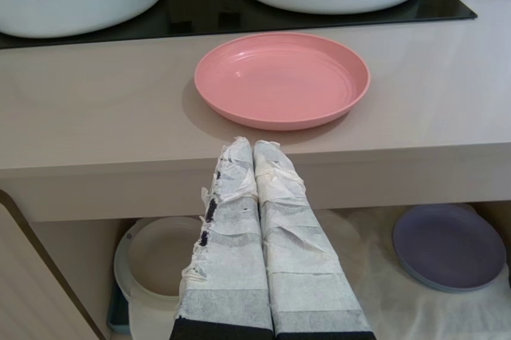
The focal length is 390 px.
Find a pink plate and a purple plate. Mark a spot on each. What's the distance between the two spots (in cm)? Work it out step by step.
Pink plate: pixel (281, 79), depth ≈ 47.9 cm
Purple plate: pixel (449, 246), depth ≈ 76.1 cm
Difference in the image plane ≈ 45.6 cm
Depth difference = 76.1 - 47.9 = 28.2 cm
Straight-line distance = √(difference in the image plane² + depth difference²) = √(45.6² + 28.2²) = 53.6 cm
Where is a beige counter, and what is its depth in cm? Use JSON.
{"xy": [17, 113], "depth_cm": 47.3}
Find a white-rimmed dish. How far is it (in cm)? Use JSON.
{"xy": [157, 256], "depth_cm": 80.6}
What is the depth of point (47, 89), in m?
0.51
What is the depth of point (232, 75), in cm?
48.5
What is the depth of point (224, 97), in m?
0.45
